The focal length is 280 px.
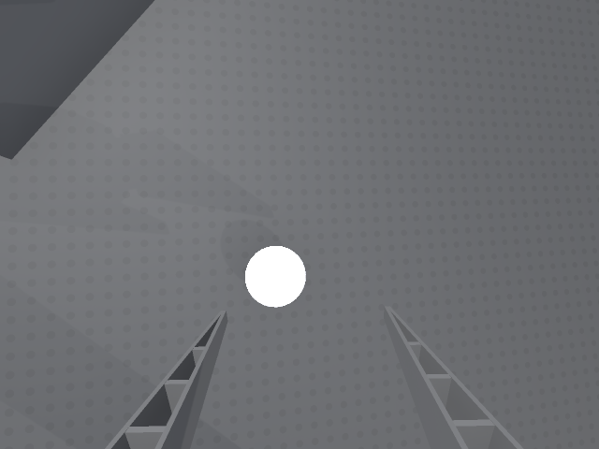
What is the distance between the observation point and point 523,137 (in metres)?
0.250

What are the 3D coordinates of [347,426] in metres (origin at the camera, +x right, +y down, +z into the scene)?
(0.035, 0.148, 0.209)

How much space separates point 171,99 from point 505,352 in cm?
32.7

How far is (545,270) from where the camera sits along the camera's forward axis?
24.4 centimetres

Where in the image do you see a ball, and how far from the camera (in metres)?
(275, 276), 0.169 metres

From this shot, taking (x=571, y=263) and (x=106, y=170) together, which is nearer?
(x=106, y=170)

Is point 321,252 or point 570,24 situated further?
point 570,24

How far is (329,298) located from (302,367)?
0.173ft

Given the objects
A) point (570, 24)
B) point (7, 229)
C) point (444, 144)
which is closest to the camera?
point (7, 229)

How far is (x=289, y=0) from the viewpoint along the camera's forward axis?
0.225 meters

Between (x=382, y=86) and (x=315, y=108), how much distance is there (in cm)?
6.0

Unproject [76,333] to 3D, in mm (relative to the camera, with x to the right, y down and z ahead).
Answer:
(-146, 71, 186)

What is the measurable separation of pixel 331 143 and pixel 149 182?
0.137 meters

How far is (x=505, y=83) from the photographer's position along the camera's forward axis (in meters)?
0.251

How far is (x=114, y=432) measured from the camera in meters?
0.186

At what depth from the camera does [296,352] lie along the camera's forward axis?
0.207 m

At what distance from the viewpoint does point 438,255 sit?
230 millimetres

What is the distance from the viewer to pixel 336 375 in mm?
210
